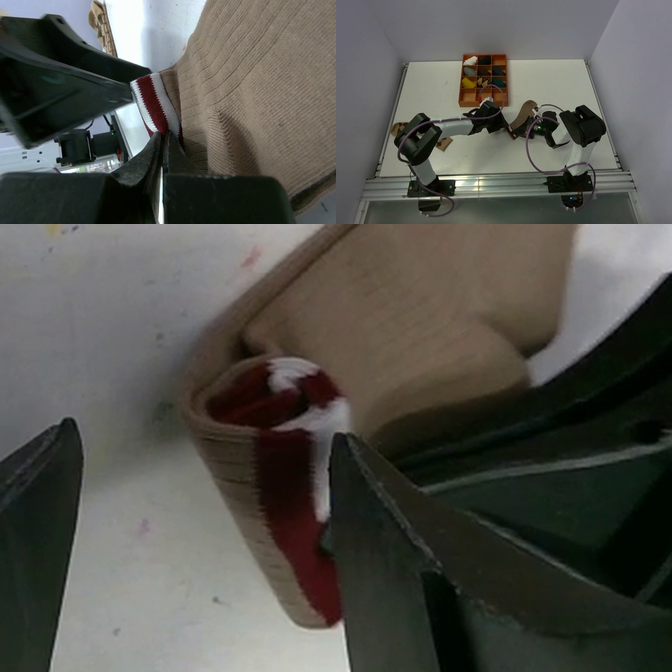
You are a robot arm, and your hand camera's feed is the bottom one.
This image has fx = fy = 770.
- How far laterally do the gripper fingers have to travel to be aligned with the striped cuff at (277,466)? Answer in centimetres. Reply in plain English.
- The side offset from the fingertips to the striped cuff at (277,466) works out to 1.5 centimeters right.
